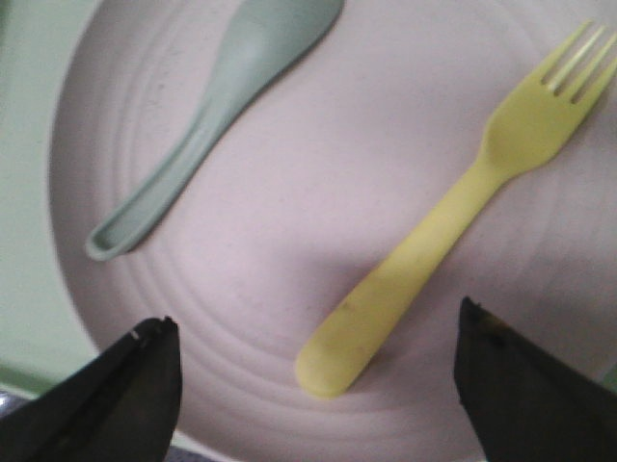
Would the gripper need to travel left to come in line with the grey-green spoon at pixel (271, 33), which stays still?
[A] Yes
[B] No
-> A
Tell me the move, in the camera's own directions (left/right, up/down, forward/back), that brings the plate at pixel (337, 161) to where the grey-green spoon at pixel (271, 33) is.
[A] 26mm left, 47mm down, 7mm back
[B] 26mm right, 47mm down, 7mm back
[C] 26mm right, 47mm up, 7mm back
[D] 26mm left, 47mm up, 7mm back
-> D
